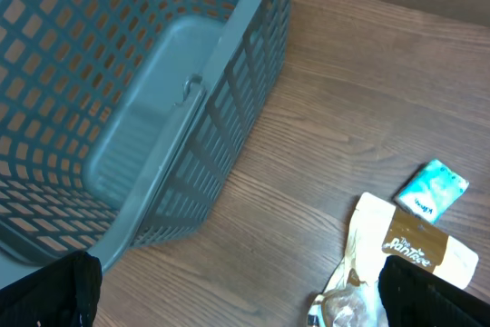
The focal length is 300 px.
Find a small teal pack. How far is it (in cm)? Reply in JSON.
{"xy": [436, 186], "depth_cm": 37.7}
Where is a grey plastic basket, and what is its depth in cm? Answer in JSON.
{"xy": [105, 91], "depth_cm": 46.9}
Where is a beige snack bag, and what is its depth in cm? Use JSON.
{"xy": [387, 232], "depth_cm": 35.8}
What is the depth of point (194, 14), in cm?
51.9
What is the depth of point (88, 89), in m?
0.44
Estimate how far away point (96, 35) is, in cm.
42.3
